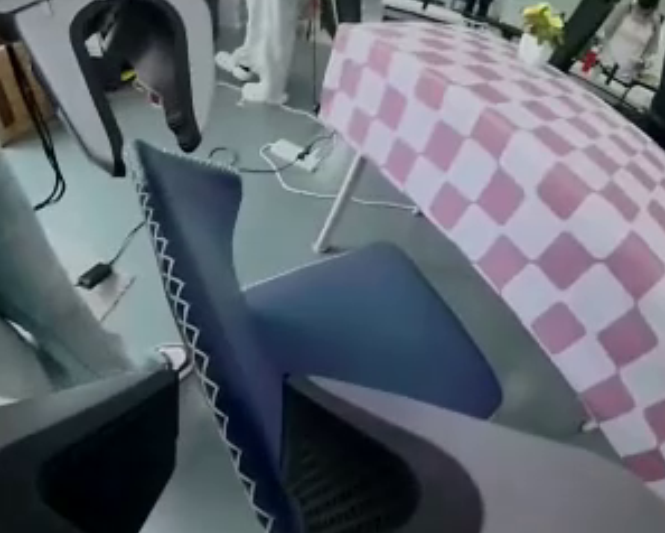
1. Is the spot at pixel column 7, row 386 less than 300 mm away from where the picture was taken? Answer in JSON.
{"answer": false}
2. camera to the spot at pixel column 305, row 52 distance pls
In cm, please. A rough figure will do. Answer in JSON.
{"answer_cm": 234}
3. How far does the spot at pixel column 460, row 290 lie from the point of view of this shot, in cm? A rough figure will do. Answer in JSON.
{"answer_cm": 127}
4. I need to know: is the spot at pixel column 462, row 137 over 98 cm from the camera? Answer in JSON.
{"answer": false}
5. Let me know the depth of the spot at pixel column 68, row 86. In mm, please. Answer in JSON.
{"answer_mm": 109}
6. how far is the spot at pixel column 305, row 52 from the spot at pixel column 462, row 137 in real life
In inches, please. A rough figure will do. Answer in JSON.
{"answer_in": 92}
